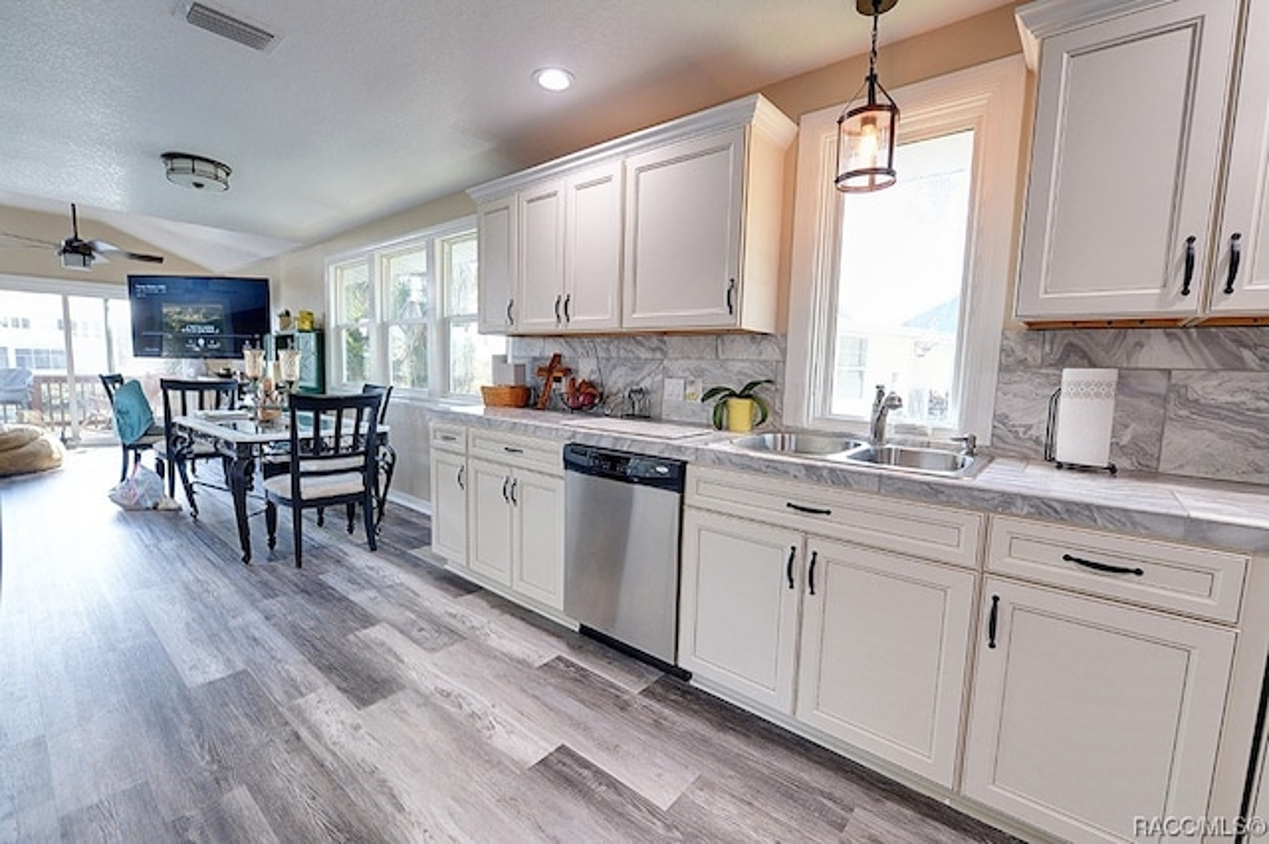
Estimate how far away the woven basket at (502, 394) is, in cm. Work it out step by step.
Edge pixels: (481, 395), (530, 396)
Physical size ≈ 30.4 cm
Apparent size = √((530 − 481)² + (396 − 395)²) = 49 px
Focal length ≈ 530 px
Depth = focal length × physical size ÷ apparent size = 530 × 30.4 ÷ 49 = 328.8 cm
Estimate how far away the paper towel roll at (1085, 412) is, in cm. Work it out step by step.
Edge pixels: (1088, 367), (1082, 467)
Physical size ≈ 30.0 cm
Apparent size = √((1088 − 1082)² + (467 − 367)²) = 100 px
Depth = focal length × physical size ÷ apparent size = 530 × 30.0 ÷ 100 = 159.0 cm
